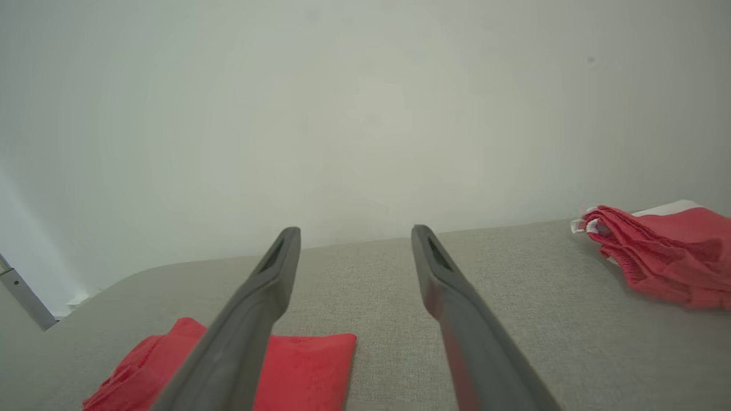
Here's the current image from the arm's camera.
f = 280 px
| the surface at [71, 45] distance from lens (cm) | 59.3 |
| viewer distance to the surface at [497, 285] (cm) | 29.0 |
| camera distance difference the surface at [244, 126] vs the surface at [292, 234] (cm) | 49.0 |
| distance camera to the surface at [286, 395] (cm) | 19.7 |
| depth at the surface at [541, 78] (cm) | 45.5 |
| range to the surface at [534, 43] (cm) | 43.8 |
